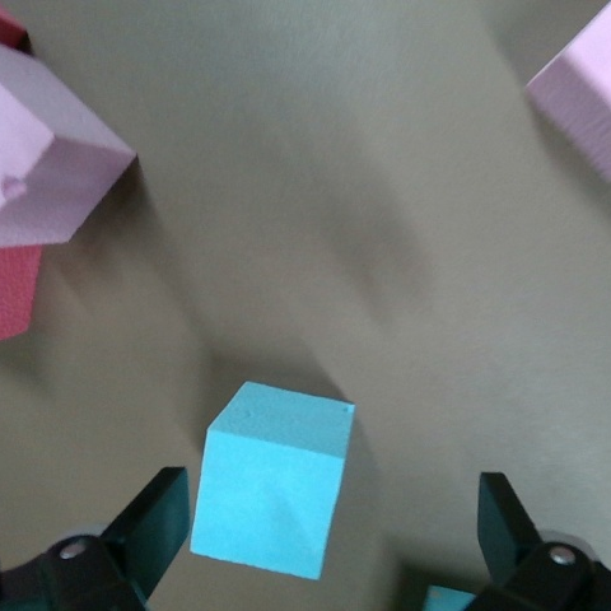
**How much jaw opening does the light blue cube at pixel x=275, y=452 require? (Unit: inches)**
2.3

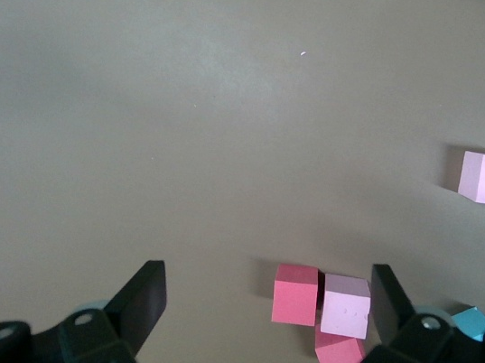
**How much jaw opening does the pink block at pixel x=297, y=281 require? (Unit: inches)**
2.3

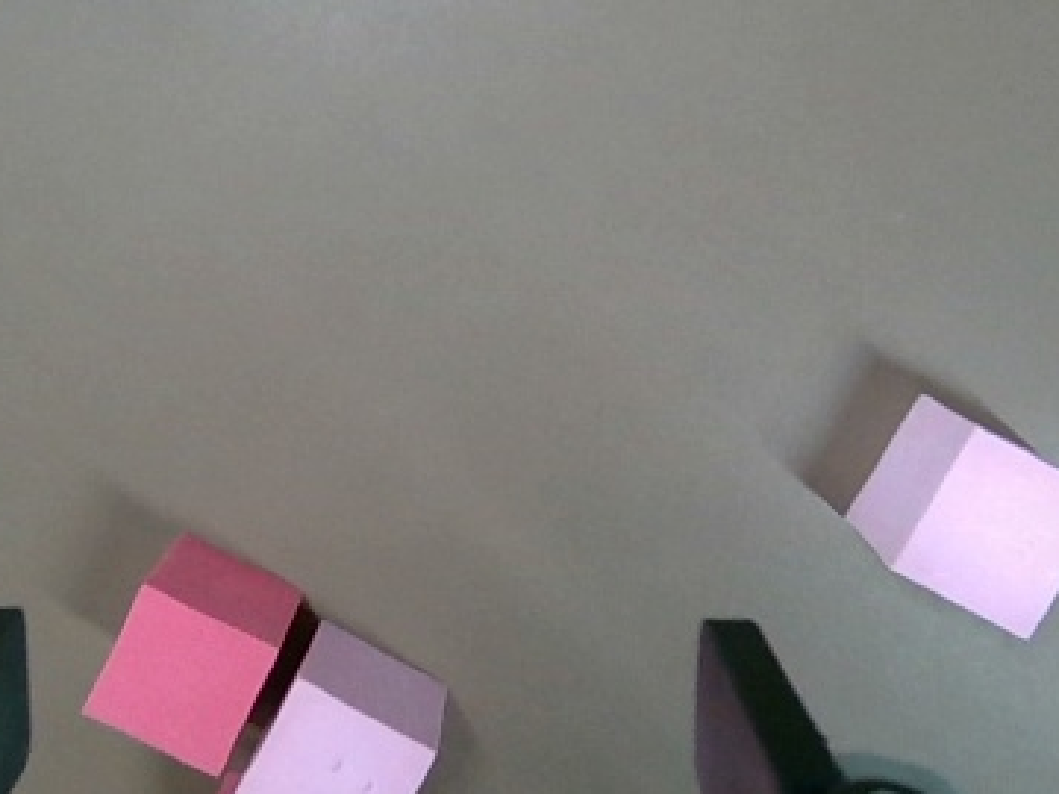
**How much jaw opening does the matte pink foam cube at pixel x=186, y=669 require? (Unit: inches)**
2.4

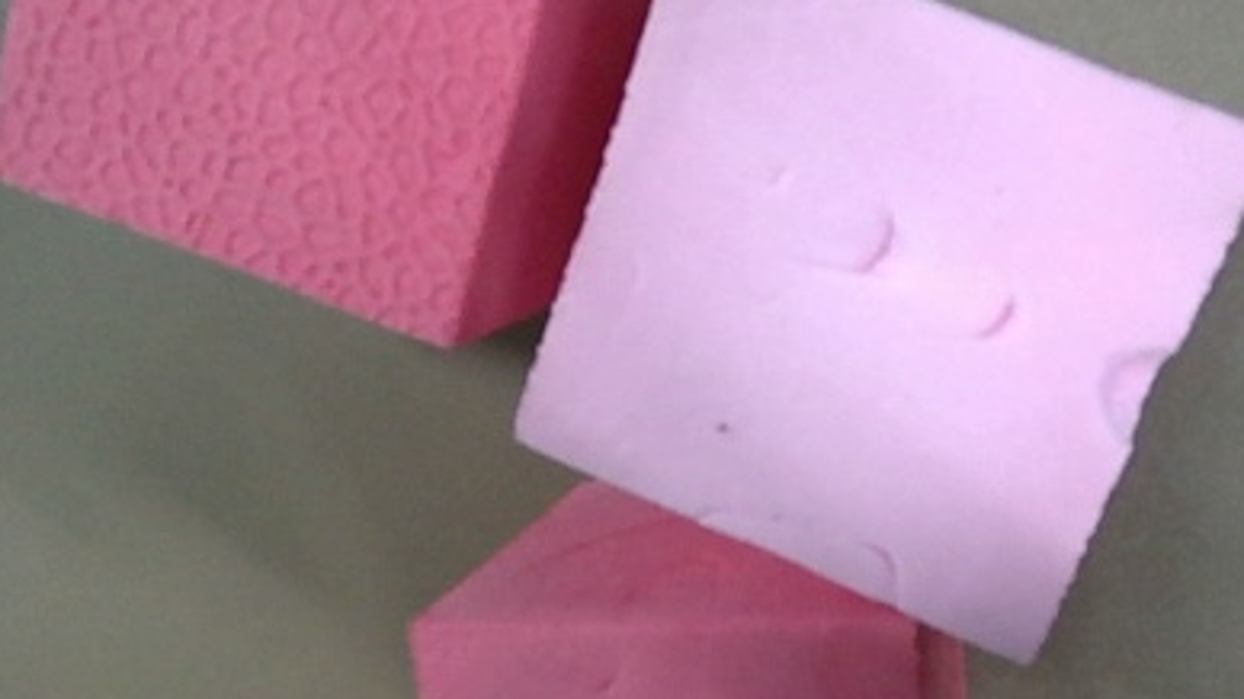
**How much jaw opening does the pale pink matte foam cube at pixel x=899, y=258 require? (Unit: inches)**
2.4

